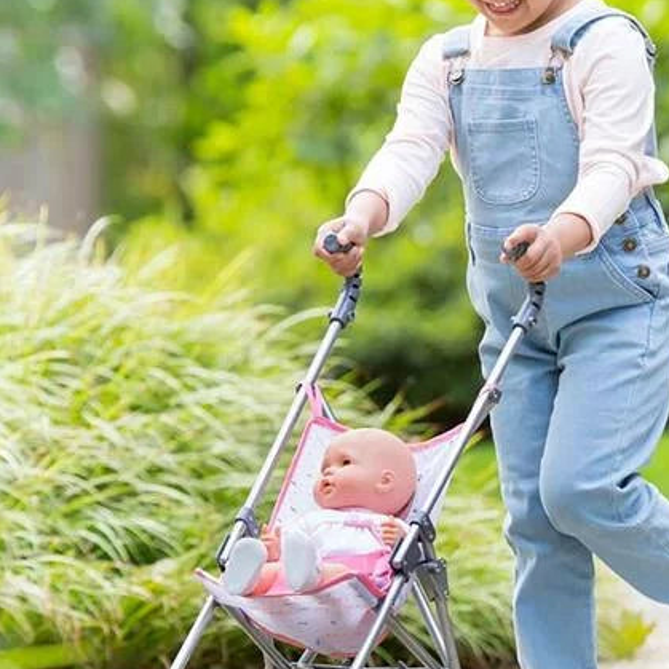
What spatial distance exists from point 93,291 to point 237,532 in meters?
4.83

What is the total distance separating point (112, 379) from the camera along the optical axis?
474 inches

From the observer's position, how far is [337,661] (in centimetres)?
1068

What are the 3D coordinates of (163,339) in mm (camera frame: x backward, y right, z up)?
(-12440, -475, -13)

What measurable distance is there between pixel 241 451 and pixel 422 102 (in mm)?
3223

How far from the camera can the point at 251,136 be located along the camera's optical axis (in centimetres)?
2629

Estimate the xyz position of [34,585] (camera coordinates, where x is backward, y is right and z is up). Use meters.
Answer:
(-10.53, -0.71, -0.59)

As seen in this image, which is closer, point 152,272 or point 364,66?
point 152,272

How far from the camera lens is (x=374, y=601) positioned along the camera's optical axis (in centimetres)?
764

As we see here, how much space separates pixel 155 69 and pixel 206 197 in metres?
27.9

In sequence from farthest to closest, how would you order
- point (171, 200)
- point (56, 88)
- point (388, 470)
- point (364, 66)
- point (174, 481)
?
point (171, 200), point (56, 88), point (364, 66), point (174, 481), point (388, 470)

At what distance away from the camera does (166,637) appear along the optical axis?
35.5 feet

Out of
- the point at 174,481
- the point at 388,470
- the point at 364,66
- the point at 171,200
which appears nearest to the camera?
the point at 388,470

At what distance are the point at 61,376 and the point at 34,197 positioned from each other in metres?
30.2

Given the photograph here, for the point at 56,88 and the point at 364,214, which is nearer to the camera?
the point at 364,214

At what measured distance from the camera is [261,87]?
26.0 meters

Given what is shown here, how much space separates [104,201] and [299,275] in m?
27.6

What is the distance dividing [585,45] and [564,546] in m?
1.05

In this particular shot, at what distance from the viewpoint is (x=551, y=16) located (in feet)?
27.8

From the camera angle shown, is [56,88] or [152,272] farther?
[56,88]

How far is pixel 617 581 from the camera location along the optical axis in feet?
41.4

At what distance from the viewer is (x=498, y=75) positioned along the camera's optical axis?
8454 mm

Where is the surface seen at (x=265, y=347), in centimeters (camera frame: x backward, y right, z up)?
(-1317, -20, -4)
